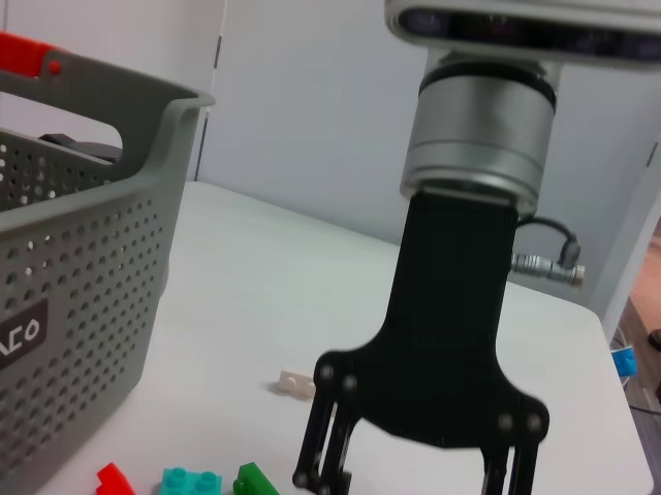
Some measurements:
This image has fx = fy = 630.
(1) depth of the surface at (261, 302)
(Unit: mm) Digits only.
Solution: 591
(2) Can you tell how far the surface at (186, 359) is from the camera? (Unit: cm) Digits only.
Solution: 46.5
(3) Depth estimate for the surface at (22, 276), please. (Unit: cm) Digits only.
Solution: 24.0
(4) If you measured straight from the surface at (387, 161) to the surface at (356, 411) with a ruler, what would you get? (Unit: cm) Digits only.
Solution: 67.6
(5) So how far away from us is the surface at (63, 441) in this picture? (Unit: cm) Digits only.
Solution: 31.5
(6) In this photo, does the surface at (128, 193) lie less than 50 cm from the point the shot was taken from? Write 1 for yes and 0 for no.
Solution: 1
